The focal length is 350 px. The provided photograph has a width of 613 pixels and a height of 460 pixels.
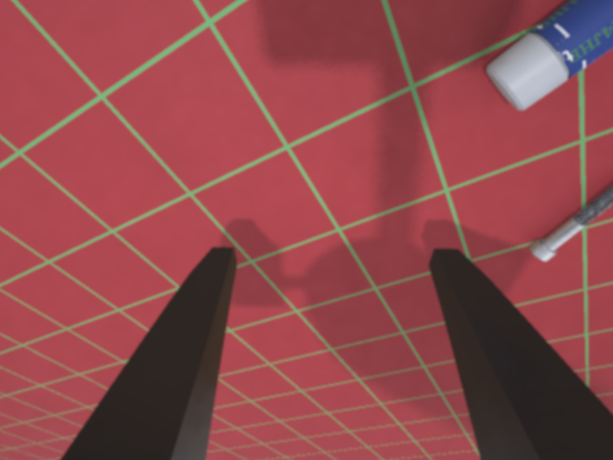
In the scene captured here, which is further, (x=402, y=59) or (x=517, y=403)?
(x=402, y=59)

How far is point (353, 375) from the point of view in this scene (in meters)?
0.270

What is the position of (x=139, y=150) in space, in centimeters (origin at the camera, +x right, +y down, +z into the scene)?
(-6.8, -3.2, 13.9)

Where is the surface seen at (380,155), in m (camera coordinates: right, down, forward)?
(0.029, -0.030, 0.141)

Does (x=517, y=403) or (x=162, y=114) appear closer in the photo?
(x=517, y=403)

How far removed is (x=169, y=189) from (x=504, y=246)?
0.160m

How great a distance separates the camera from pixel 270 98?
0.125 m

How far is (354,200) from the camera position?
0.156 metres

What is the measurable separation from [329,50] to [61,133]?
0.109m

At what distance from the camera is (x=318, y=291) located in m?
0.200

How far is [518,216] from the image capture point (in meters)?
0.162

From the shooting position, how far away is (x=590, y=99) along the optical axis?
0.413ft

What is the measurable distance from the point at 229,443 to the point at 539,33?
1.411ft

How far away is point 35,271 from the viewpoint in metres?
0.191

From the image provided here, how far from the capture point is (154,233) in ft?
0.559

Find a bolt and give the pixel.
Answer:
(581, 219)

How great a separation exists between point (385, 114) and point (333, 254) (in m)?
0.076
